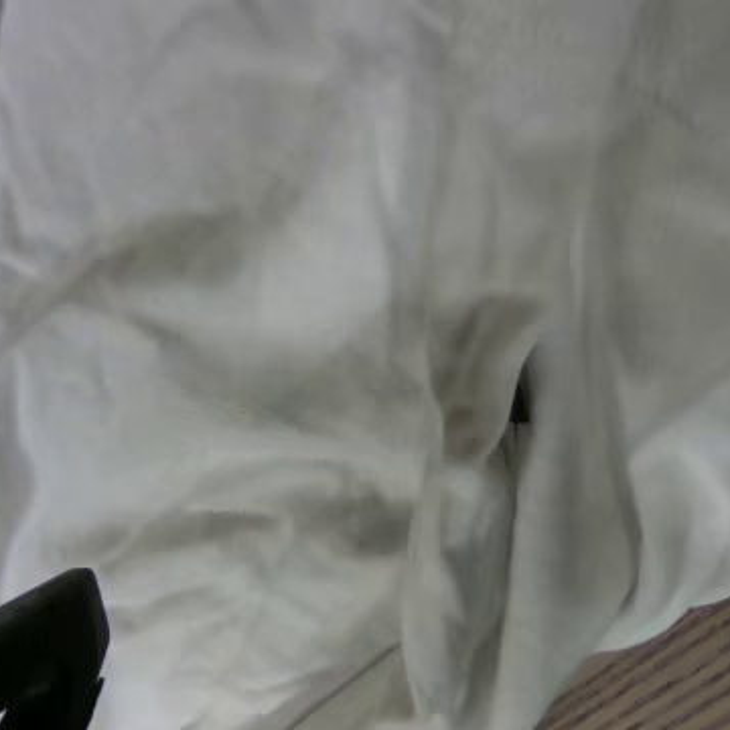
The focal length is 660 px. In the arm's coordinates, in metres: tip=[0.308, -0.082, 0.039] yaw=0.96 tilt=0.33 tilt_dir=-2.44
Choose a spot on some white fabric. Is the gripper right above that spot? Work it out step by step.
White fabric: at (288, 203)
Going straight down, the gripper lands at: (499, 472)
Error right in the image: about -0.049 m
Error up in the image: about 0.050 m
Image right, in the arm's axes = (cos(yaw), sin(yaw)) = (cos(0.96), sin(0.96)) = (0.574, 0.819)
Image up, in the arm's axes = (-sin(yaw), cos(yaw)) = (-0.819, 0.574)
Move = error right * image right + error up * image up = -0.049 * (0.574, 0.819) + 0.050 * (-0.819, 0.574) = (-0.069, -0.011) m
Goal = tip + move = (0.308, -0.082) + (-0.069, -0.011) = (0.239, -0.093) m
Length of the move = sqrt((-0.069)^2 + (-0.011)^2) = 0.070 m
Lined up (within 0.02 m)? 0.070 >= 0.02, so no
